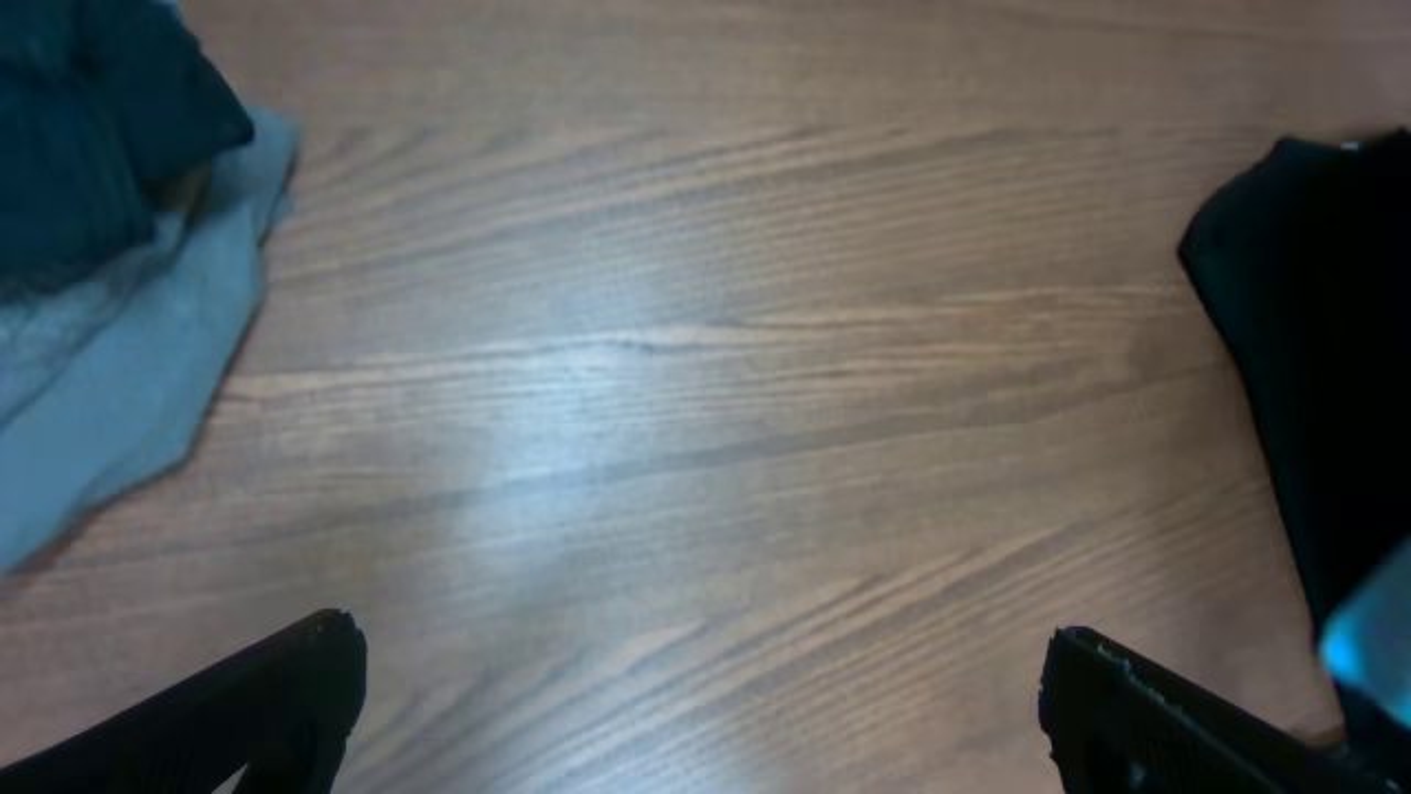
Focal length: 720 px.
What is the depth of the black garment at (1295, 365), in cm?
59.9
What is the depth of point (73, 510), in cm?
26.7
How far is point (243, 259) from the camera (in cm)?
30.8
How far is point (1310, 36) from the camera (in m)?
0.649
